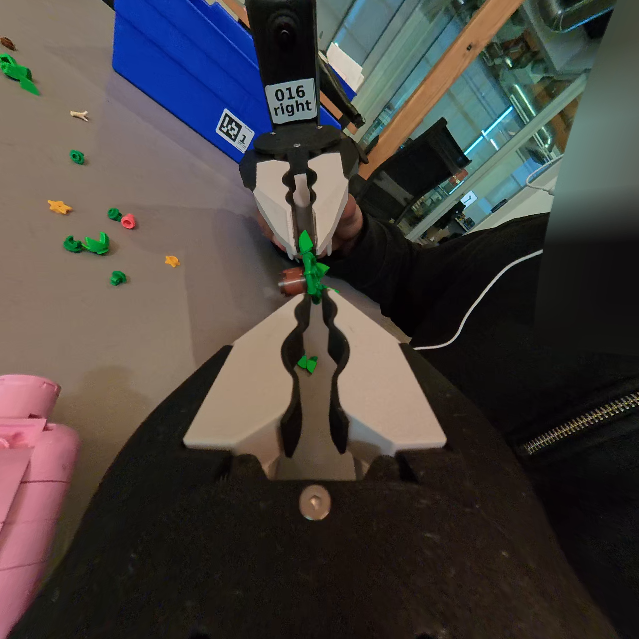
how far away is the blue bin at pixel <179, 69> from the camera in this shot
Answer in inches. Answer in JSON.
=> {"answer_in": 11.5}
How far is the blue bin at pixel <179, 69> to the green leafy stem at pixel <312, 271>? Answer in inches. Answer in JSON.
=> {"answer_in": 12.9}
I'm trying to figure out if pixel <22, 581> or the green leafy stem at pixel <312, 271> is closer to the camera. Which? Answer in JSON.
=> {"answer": "pixel <22, 581>"}
